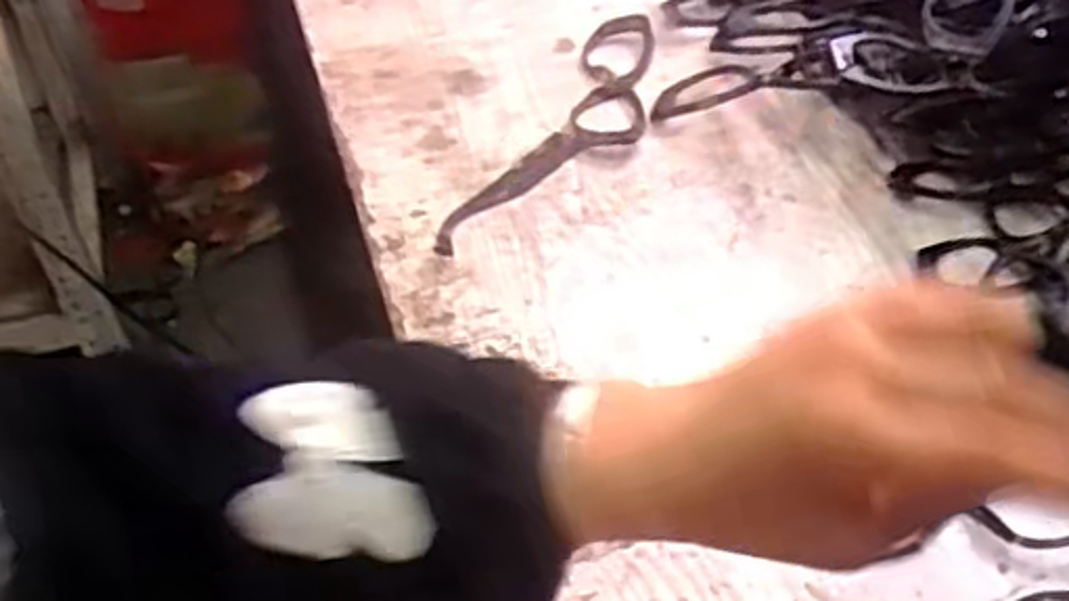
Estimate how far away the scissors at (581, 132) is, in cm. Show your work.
Opposite edges: (639, 13), (445, 258)
Actual size across the view ≈ 19.7 cm
Size in the image = √((639 - 445)² + (258 - 13)²) = 313 px
Focal length ≈ 1240 px
Depth = focal length · actual size / size in the image = 1240 · 19.7 / 313 = 78.0 cm
